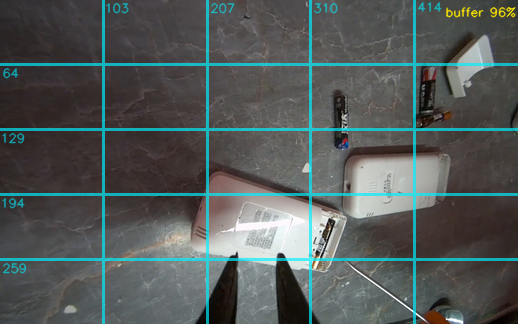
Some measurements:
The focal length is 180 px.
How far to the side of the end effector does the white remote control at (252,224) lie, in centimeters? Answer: 0.2 cm to the left
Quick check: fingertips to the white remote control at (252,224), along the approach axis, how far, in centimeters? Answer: 3.7 cm
